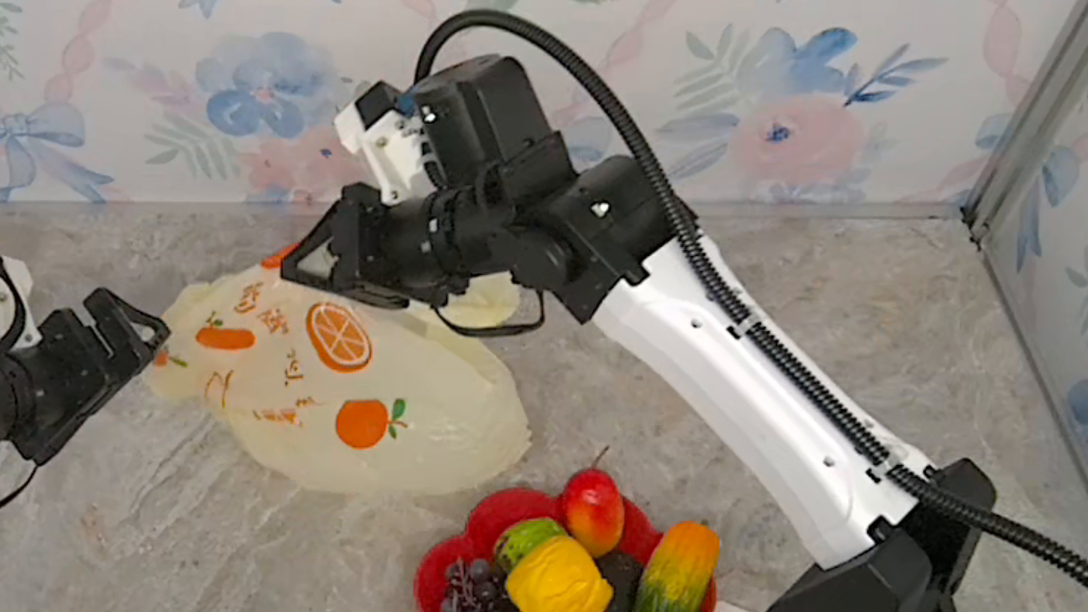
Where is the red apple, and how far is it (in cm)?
(595, 505), 92.3 cm
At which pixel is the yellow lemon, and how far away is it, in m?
(560, 590), 0.833 m
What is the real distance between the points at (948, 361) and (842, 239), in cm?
18.7
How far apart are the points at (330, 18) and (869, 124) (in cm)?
60.4
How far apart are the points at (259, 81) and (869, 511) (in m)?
0.806
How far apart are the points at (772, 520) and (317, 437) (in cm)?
44.1
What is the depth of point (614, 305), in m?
0.585
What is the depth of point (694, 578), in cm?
88.6
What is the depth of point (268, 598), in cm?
94.9
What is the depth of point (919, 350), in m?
1.134
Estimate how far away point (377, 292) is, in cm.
71.0
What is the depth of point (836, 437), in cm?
54.6
